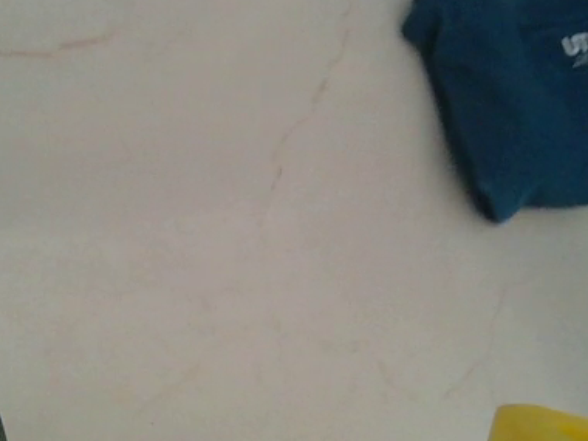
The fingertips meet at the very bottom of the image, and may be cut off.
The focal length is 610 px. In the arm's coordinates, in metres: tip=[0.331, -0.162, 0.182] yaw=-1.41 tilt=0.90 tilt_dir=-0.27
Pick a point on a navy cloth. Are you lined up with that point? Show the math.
Navy cloth: pixel (577, 99)
Where the gripper would land if it went straight down: (46, 434)
Offset right in the image ≈ 0.290 m
Offset up in the image ≈ 0.190 m
Image right, in the arm's axes = (cos(yaw), sin(yaw)) = (cos(-1.41), sin(-1.41)) = (0.160, -0.987)
Image up, in the arm's axes = (-sin(yaw), cos(yaw)) = (0.987, 0.160)
Move = offset right × image right + offset up × image up = 0.290 × (0.160, -0.987) + 0.190 × (0.987, 0.160) = (0.234, -0.256) m
Target = tip + move = (0.331, -0.162) + (0.234, -0.256) = (0.565, -0.418) m
Length of the move = √(0.234² + (-0.256)²) = 0.347 m
Lined up (within 0.02 m)? 0.347 ≥ 0.02, so no
